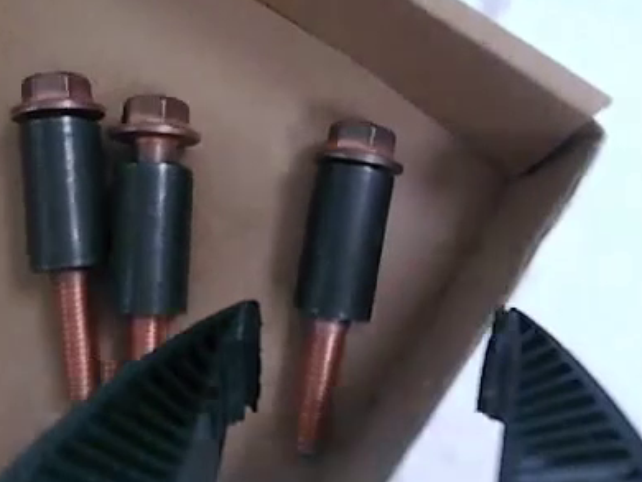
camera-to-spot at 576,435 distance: 9.6 centimetres
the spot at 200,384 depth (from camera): 10.9 centimetres
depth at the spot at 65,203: 15.3 centimetres
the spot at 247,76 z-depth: 17.0 centimetres
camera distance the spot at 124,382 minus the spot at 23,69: -6.6 centimetres
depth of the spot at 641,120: 17.0 centimetres
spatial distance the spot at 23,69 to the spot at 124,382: 9.8 centimetres
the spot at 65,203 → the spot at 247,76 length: 5.0 centimetres
